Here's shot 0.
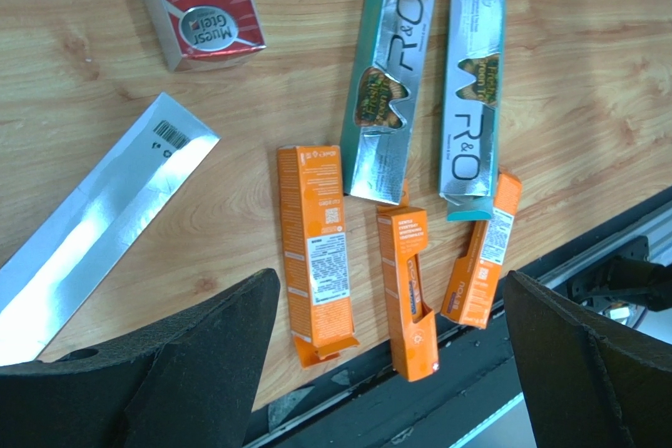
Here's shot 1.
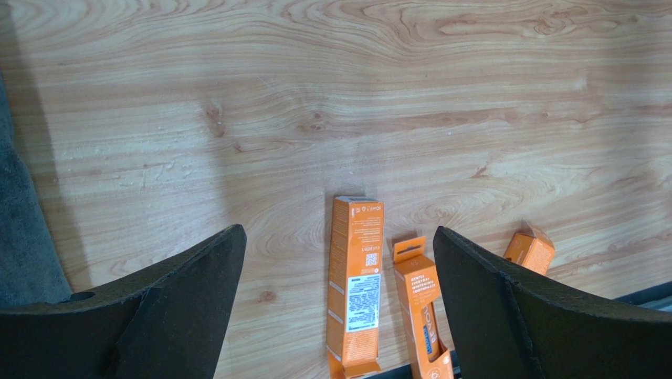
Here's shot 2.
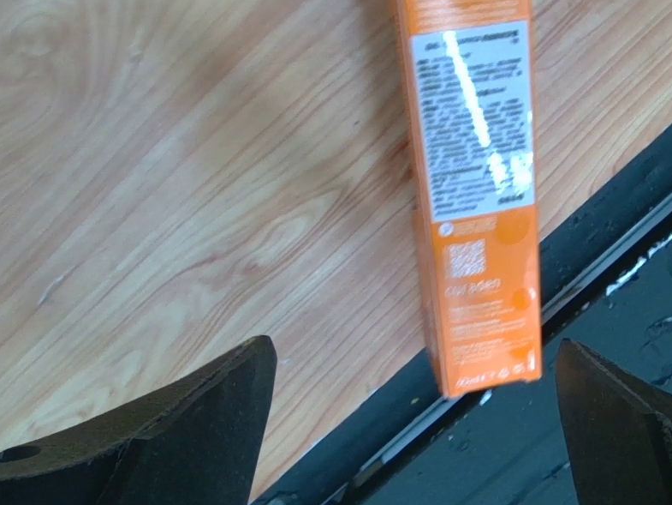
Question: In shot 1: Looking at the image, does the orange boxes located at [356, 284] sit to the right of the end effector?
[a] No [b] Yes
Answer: b

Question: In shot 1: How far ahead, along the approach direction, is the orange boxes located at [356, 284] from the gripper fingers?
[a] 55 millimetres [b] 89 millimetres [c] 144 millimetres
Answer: a

